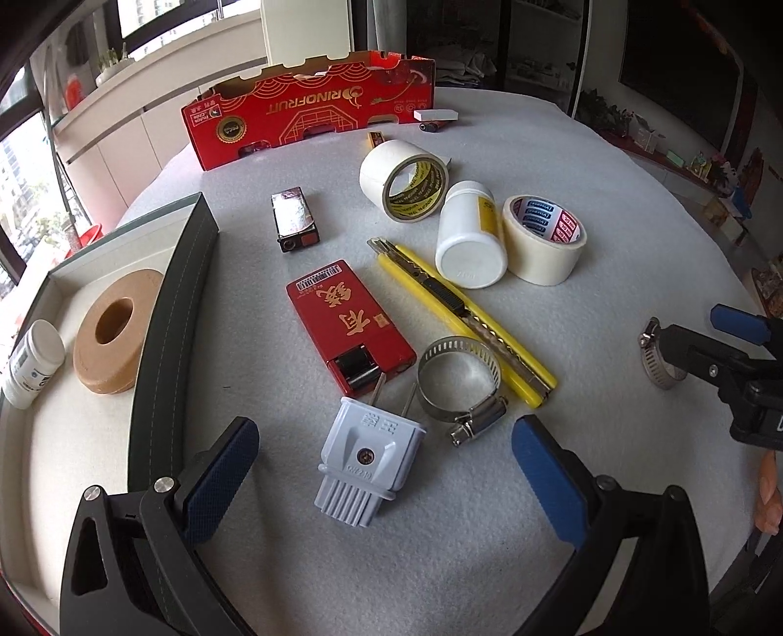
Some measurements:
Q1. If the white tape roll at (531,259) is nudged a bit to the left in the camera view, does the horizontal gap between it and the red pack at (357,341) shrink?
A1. Yes

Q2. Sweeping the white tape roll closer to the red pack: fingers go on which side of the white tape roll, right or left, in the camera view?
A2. Right

